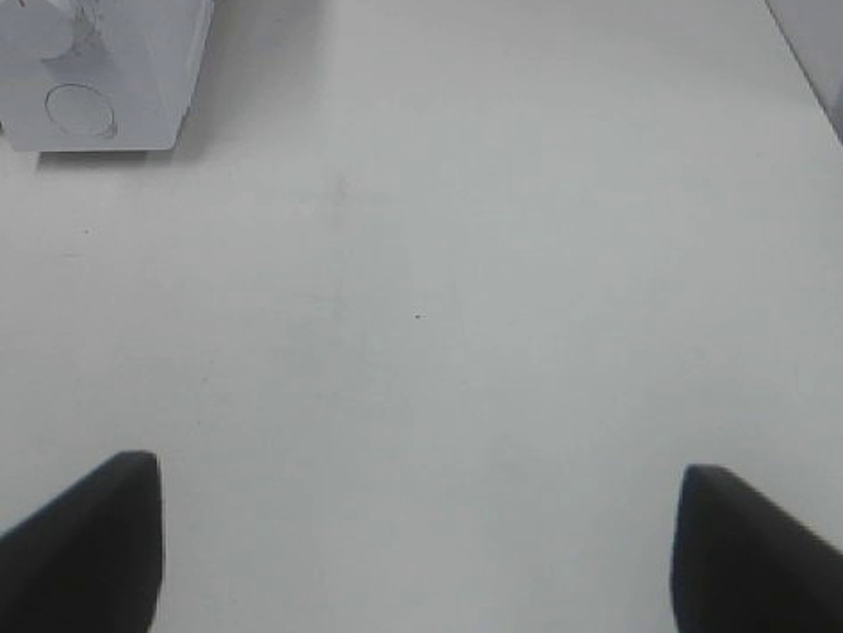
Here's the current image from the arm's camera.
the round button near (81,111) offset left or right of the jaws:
left 17.8 centimetres
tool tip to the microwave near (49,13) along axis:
34.2 centimetres
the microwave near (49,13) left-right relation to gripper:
left
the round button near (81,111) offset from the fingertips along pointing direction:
38.5 centimetres
